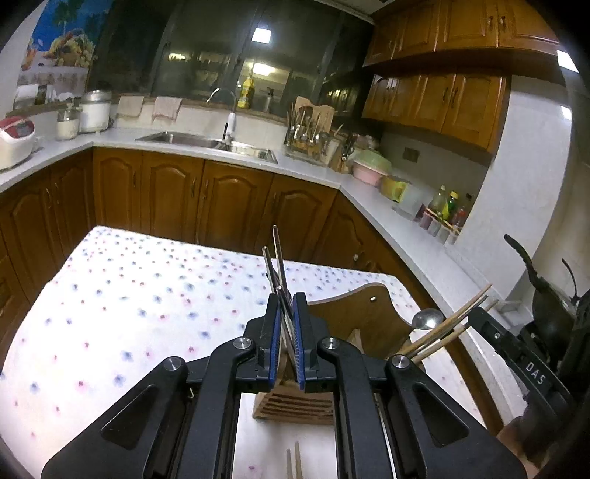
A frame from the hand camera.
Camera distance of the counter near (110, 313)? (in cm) 24.8
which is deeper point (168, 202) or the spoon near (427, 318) point (168, 202)
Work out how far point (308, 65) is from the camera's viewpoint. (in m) 1.358
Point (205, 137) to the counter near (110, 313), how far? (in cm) 138.2
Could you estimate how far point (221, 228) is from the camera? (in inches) 47.8
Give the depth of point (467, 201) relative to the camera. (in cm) 84.5
